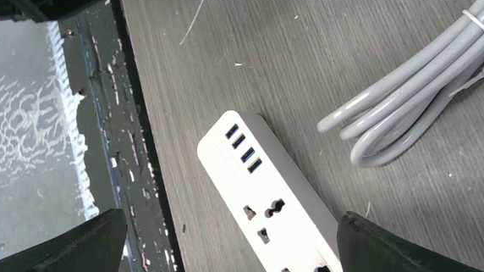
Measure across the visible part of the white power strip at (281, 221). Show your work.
Actual size ≈ 5.6 cm
Opposite edges: (249, 241), (320, 198)
Size in pixels = √((320 − 249)² + (241 − 198)²) = 83 px
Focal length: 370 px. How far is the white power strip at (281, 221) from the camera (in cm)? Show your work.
Distance from the camera = focal length × actual size / size in pixels = 370 × 5.6 / 83 = 25.0 cm
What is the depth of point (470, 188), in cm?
19.8
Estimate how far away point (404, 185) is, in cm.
21.9
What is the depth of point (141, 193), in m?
0.367
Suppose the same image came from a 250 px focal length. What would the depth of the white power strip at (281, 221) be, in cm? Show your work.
Distance from the camera = focal length × actual size / size in pixels = 250 × 5.6 / 83 = 16.9 cm
